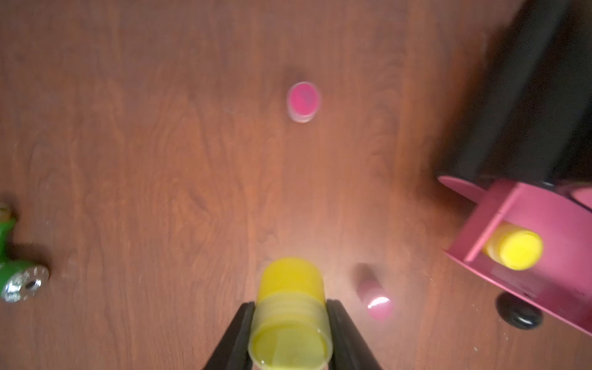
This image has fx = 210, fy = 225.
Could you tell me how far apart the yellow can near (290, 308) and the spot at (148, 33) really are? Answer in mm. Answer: around 308 millimeters
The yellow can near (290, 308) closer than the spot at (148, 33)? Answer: yes
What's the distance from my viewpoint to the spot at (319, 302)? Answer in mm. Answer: around 84 millimeters
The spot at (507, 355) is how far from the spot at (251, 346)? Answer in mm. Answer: around 433 millimeters
